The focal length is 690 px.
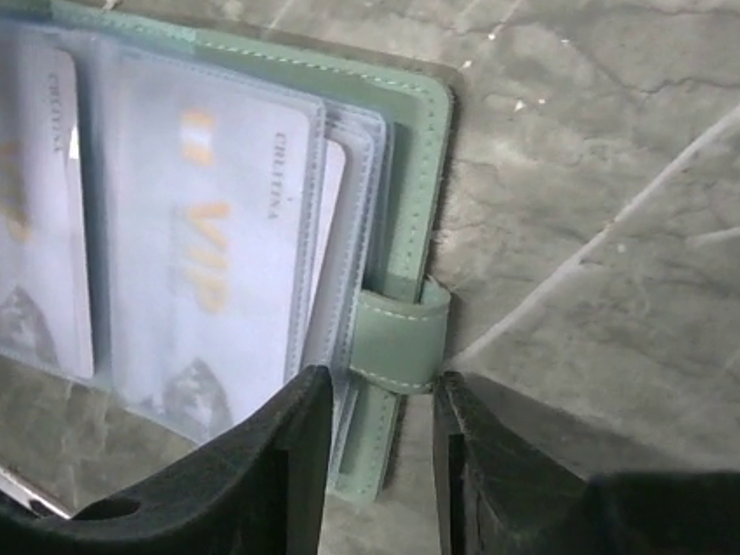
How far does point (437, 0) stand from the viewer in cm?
13.0

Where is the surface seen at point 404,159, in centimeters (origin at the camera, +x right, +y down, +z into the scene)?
(0.7, -2.3, 13.7)

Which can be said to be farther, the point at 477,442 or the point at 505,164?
the point at 505,164

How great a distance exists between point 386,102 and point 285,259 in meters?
0.039

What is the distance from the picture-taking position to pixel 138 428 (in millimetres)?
206

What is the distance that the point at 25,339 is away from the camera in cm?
19.7

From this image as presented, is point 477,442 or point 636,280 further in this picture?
point 636,280

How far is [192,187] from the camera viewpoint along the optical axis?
0.152 metres

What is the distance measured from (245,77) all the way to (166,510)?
0.093 meters

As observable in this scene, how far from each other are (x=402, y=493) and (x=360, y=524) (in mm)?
18

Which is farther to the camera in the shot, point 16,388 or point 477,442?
point 16,388

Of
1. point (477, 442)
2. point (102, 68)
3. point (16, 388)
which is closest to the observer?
point (477, 442)

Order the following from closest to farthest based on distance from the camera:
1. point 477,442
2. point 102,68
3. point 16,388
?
1. point 477,442
2. point 102,68
3. point 16,388

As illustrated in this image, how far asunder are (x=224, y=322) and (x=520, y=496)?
0.099m

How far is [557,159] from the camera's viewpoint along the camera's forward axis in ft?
0.425

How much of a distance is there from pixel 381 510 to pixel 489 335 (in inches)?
2.37

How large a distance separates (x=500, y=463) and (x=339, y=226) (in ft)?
0.214

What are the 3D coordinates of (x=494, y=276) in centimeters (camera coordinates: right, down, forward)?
(2.6, 0.0, 14.2)

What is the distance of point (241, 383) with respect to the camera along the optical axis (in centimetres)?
16.3

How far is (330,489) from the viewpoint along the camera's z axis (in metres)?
0.178

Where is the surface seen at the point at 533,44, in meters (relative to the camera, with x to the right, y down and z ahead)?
(0.030, -0.043, 0.125)

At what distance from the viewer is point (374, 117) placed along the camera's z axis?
0.130 m

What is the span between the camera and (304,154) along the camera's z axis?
0.137 metres
